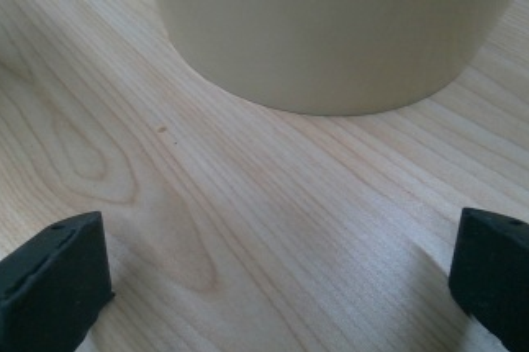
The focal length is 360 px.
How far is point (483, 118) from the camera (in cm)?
12.2
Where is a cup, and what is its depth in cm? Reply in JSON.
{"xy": [310, 56], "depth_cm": 10.3}
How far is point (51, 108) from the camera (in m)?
0.124
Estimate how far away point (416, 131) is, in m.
0.119
